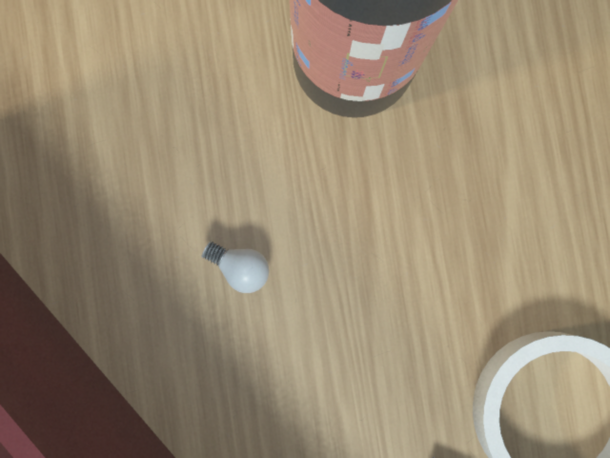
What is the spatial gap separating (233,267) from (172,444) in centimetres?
11.4

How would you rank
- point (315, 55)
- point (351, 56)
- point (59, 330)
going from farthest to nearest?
point (59, 330) → point (315, 55) → point (351, 56)

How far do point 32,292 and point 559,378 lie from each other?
0.318 m

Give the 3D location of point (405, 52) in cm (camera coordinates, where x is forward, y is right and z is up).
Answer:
(28.5, 4.4, 7.7)

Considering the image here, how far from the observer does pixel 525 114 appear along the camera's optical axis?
1.302 feet

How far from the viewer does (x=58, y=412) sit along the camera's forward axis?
0.305 m

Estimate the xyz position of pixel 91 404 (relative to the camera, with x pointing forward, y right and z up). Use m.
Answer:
(0.341, -0.112, -0.092)

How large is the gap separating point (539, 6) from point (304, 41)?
17.9 cm

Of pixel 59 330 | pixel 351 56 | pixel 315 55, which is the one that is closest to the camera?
pixel 351 56

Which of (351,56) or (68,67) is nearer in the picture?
(351,56)

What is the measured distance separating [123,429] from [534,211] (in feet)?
0.880

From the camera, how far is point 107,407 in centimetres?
35.5

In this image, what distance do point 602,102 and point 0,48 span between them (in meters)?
0.370

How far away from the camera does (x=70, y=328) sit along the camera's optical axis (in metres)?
0.389

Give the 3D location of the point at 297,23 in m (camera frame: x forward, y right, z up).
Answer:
(0.298, -0.003, 0.094)

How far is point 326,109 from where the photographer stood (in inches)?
15.48

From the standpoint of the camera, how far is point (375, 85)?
12.89 inches

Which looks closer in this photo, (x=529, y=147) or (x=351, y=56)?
(x=351, y=56)

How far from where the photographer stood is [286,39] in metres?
0.400

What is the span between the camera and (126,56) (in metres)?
0.399

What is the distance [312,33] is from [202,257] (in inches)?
5.89

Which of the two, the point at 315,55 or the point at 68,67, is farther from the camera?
the point at 68,67

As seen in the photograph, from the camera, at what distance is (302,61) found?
1.124ft
